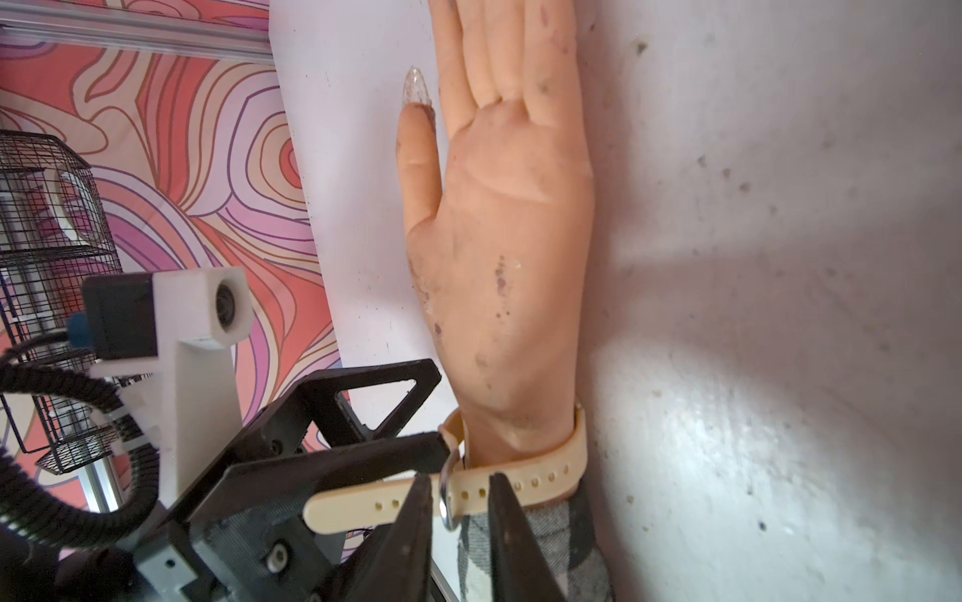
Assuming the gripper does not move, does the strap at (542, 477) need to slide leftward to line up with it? yes
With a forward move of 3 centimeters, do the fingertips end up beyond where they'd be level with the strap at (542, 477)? yes
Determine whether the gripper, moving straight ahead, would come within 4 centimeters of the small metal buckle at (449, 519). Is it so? yes
